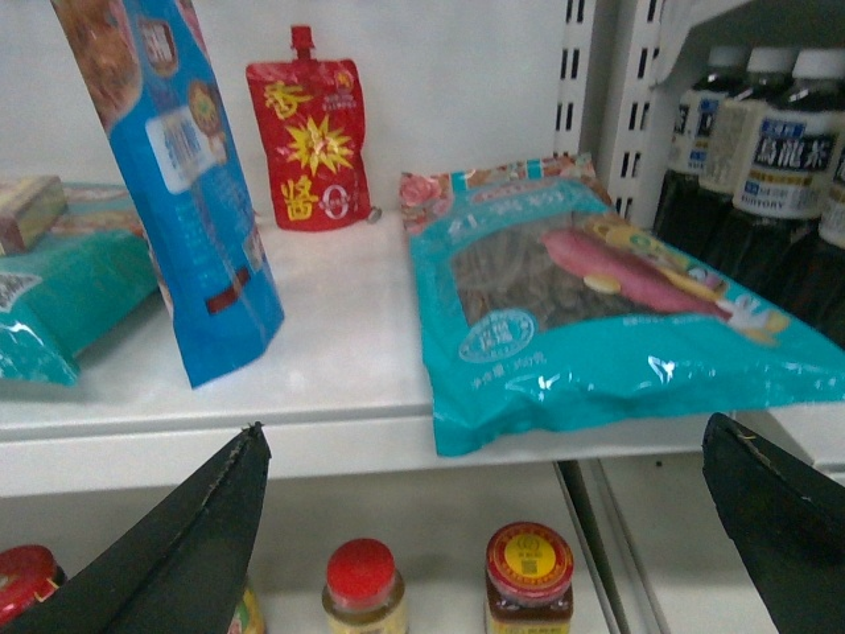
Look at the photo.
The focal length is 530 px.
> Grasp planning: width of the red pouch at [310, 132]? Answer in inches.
About 3.8 inches.
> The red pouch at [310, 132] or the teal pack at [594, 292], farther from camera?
The red pouch.
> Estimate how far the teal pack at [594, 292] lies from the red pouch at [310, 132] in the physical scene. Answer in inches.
About 12.6 inches.
